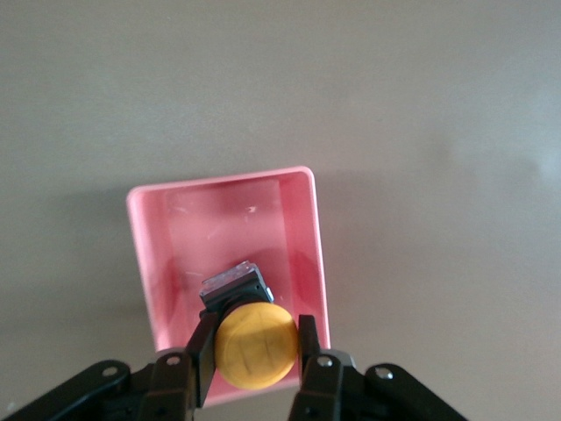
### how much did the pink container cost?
i can't tell its price from the photo.

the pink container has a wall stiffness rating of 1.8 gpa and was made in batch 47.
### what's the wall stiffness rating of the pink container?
its wall stiffness rating is 1.8 gpa.

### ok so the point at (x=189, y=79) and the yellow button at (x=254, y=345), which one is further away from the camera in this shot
point at (x=189, y=79)

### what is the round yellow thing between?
the black gripper fingers

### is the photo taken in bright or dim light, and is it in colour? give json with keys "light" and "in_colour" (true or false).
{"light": "dim", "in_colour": true}

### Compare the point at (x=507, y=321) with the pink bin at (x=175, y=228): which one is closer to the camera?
pink bin at (x=175, y=228)

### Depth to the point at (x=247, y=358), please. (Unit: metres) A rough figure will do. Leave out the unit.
0.15

